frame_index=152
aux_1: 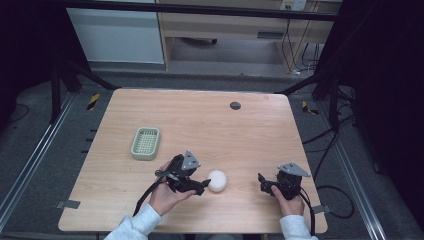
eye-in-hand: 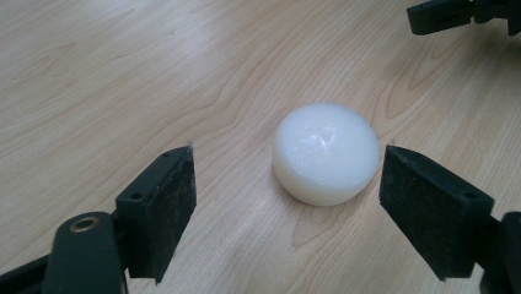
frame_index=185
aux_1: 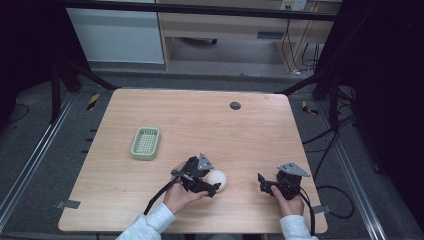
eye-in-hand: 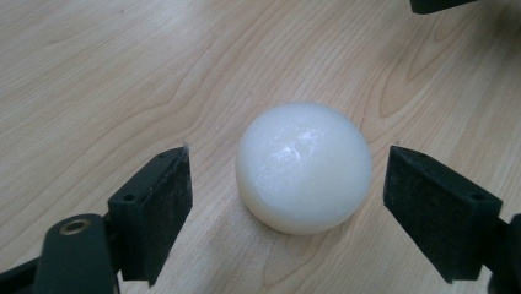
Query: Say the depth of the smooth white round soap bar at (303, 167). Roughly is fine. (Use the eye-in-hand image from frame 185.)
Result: Around 12 cm
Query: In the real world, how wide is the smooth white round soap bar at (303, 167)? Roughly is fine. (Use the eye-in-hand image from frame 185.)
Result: Around 6 cm
